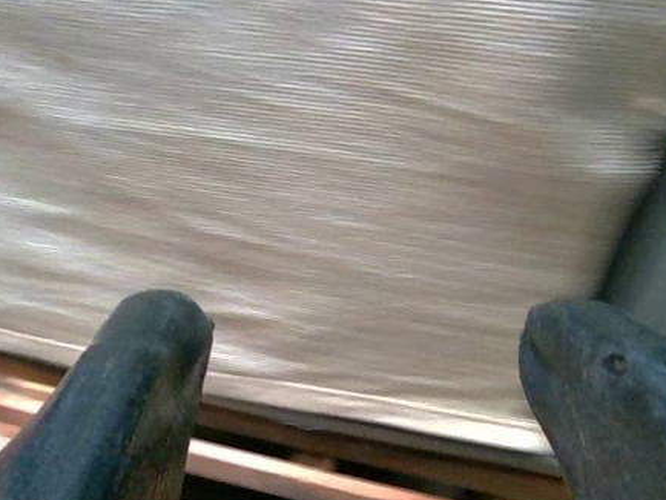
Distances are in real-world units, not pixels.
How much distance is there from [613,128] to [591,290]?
0.219ft

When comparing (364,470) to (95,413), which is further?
(364,470)

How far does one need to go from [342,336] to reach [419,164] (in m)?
0.087

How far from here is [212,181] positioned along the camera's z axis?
252 millimetres

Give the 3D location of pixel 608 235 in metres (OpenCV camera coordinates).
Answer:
(0.105, -0.006, 0.237)

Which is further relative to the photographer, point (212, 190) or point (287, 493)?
point (287, 493)

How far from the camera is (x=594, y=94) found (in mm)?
210

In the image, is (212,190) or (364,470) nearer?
(212,190)

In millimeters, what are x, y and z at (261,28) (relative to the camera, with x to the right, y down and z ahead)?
(-25, -79, 221)

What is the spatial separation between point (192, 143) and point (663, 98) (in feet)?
0.563

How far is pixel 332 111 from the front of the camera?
0.751 feet

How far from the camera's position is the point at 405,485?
0.317 metres

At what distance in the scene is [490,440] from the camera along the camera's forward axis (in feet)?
0.948

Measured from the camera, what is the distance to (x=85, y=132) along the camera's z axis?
0.830 feet

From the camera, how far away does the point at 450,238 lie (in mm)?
242

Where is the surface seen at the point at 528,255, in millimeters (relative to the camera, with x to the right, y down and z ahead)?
(76, 2, 242)

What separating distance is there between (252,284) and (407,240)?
2.84 inches

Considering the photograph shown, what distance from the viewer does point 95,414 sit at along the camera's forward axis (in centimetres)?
6.2

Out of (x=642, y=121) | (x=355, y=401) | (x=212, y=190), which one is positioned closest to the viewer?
(x=642, y=121)

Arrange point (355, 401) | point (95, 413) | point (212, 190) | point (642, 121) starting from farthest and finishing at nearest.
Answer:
point (355, 401), point (212, 190), point (642, 121), point (95, 413)

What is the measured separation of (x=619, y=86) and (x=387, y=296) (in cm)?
11.5

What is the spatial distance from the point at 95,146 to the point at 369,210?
11.7 cm

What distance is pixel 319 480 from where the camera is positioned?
1.035 ft
